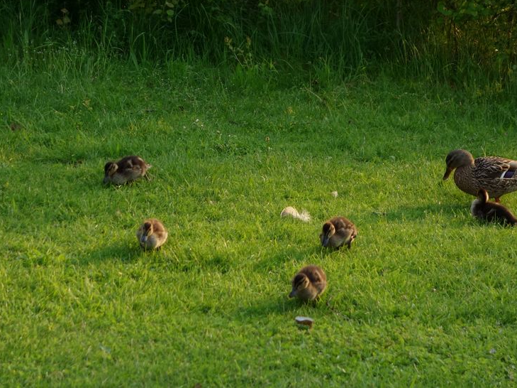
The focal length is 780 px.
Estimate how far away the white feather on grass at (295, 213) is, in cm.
772.3
